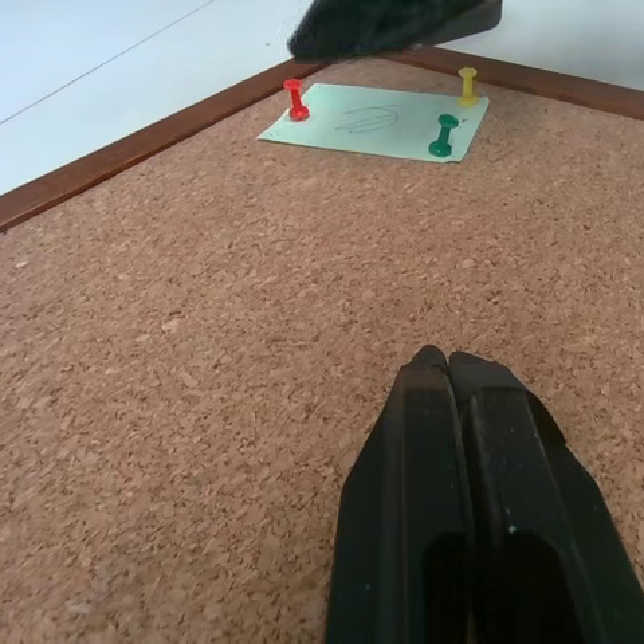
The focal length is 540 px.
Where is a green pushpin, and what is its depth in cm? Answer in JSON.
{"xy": [444, 136], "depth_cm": 17.8}
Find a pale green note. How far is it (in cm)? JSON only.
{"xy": [376, 122], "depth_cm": 19.6}
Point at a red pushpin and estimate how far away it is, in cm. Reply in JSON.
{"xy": [297, 98], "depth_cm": 20.0}
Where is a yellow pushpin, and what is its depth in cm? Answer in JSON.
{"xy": [468, 85], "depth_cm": 20.2}
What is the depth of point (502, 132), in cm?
18.6
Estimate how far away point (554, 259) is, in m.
0.138
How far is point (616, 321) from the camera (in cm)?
12.1
